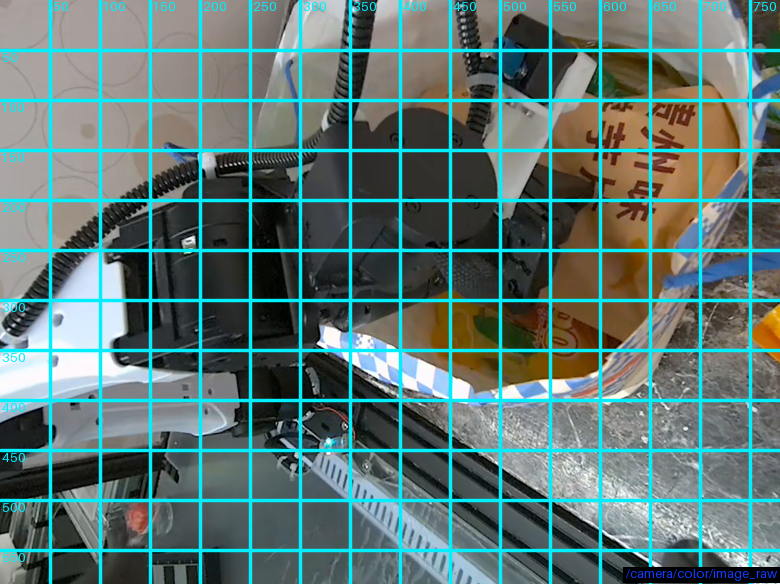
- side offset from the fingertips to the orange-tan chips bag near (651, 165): right 0.161 m
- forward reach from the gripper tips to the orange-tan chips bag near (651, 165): 0.272 m
